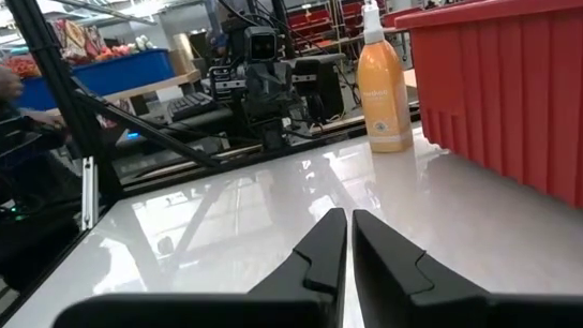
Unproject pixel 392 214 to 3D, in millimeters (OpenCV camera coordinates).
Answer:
(127, 64, 428)

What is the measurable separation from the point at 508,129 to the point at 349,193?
225 millimetres

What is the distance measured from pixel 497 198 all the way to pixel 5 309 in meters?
0.64

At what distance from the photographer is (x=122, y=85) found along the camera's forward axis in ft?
5.37

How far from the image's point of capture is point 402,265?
0.220ft

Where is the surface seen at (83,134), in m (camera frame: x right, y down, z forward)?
(-0.423, -0.060, 0.730)

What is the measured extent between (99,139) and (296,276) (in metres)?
0.80

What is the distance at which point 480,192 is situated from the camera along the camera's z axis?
420mm

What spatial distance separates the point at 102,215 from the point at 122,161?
21.2cm

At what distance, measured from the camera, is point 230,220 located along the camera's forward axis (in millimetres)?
544

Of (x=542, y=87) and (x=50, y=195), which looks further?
(x=50, y=195)

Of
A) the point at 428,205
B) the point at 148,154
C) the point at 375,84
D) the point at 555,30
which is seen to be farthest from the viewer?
the point at 148,154

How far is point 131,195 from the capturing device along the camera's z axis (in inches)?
31.02

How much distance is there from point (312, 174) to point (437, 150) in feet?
0.72

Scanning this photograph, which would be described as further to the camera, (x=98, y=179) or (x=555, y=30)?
(x=98, y=179)

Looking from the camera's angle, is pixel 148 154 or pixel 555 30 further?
pixel 148 154

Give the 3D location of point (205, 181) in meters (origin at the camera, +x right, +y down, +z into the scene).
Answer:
(-0.182, 0.038, 0.752)

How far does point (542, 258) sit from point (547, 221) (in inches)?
2.40

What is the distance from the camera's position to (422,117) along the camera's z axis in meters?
0.57

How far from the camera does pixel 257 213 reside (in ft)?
1.77

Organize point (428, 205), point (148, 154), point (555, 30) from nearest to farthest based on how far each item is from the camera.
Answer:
point (555, 30)
point (428, 205)
point (148, 154)

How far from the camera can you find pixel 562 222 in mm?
332

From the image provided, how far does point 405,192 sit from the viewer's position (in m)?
0.47
